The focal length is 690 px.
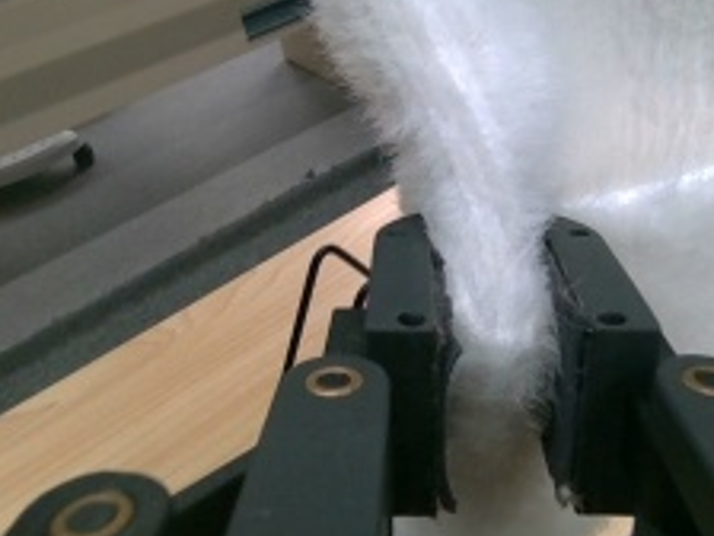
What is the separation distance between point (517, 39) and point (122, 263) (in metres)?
1.52

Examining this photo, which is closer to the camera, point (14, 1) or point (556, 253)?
point (556, 253)

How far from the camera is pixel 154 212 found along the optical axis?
1644 millimetres

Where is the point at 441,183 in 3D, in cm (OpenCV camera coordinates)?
(1.2, -1.1, 9.3)

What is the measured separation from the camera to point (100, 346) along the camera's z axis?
53.62 inches

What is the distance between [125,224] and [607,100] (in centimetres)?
162.8

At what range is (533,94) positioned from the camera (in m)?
0.10

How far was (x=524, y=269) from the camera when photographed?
0.296ft

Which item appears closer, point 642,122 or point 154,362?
point 642,122

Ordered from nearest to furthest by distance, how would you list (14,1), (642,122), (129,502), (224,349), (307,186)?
(129,502), (642,122), (224,349), (14,1), (307,186)

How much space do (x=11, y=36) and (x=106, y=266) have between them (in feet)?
1.66

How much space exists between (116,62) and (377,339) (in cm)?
140.1

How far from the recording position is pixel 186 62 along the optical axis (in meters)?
1.42

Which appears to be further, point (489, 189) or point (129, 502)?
point (489, 189)

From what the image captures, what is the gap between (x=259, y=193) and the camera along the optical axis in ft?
5.36

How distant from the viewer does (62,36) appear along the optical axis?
125.8 centimetres

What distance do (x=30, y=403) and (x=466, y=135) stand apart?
0.44 meters

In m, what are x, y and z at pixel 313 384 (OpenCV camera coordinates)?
(-0.004, 0.012, 0.070)

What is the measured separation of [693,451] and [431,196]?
4.8 cm

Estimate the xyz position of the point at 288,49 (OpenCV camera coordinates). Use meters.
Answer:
(-0.206, -0.666, 2.097)

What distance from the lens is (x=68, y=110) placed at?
4.356 ft

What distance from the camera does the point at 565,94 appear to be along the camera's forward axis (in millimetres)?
98

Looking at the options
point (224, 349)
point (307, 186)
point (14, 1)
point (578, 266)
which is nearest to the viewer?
point (578, 266)
